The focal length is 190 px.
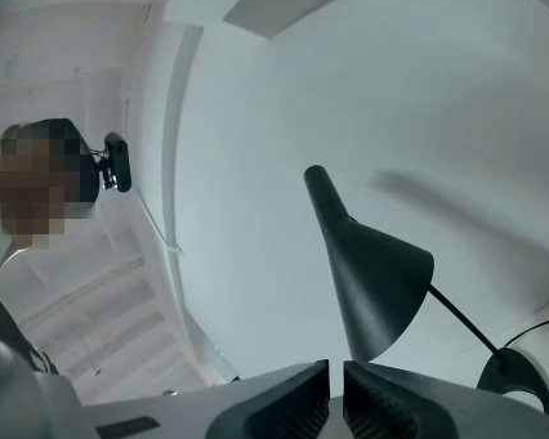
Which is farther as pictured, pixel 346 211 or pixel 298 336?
pixel 298 336

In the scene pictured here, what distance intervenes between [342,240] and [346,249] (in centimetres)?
1.6

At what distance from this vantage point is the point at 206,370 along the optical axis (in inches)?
117.80

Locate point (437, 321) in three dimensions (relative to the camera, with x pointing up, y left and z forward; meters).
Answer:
(-0.200, -0.326, 0.267)

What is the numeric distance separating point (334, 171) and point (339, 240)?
237 millimetres

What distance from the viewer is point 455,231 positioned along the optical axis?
23.4 centimetres

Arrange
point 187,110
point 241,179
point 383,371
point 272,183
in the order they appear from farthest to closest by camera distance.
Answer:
point 187,110 → point 241,179 → point 272,183 → point 383,371

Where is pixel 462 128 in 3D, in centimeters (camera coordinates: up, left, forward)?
(16.1, -26.4, 20.5)

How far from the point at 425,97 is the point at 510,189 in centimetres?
19.9

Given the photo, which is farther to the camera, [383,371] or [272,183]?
[272,183]

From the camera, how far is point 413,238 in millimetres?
293

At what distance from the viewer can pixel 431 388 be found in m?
0.041

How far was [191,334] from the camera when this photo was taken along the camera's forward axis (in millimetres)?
2171

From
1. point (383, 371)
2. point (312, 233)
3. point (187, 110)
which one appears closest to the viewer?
point (383, 371)

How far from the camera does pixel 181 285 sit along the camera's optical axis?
5.301 feet

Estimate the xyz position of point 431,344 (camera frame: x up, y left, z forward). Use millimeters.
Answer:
(-271, -336, 278)

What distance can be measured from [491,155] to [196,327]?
8.841 feet

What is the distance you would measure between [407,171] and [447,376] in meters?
0.468

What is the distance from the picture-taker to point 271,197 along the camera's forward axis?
0.545 meters

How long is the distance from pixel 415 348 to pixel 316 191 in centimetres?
42.8

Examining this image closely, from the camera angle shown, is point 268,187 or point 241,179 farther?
point 241,179

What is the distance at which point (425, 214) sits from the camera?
269 millimetres

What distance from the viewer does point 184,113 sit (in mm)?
823
